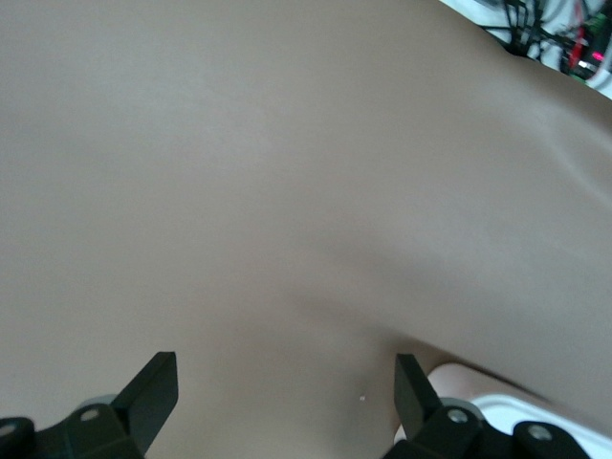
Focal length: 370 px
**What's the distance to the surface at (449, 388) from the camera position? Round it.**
21 in

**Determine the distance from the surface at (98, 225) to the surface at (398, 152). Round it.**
18 in

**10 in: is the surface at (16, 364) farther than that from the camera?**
yes

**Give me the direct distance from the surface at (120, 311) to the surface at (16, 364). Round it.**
7 in

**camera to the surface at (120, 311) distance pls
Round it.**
22 in

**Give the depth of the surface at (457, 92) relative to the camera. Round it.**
22 in

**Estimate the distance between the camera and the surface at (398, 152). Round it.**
22 in

